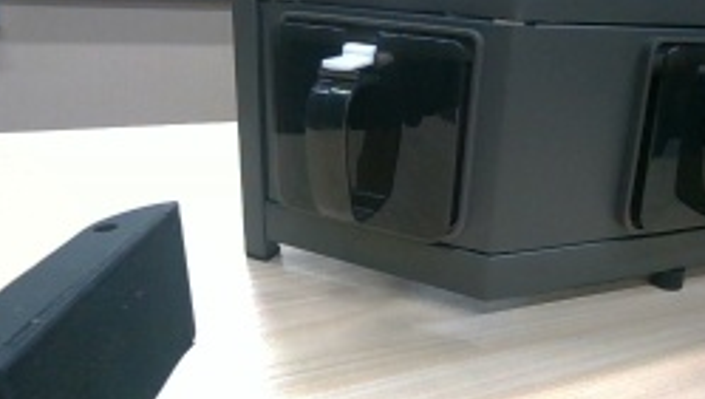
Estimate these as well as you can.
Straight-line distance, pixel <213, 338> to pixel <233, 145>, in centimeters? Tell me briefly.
Measured in 3D, the distance from pixel <213, 338> to pixel <233, 145> is 27.4 centimeters.
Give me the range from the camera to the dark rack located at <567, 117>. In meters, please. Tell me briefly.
From the lens, the dark rack located at <567, 117> is about 0.219 meters away.
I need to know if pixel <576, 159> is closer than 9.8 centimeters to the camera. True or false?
false
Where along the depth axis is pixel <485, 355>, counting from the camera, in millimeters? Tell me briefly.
The z-distance from the camera to pixel <485, 355> is 220 millimeters.
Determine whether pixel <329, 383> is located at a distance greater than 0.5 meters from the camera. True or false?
false
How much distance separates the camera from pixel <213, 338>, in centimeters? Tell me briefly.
The estimated depth of pixel <213, 338> from the camera is 23.2 centimeters.
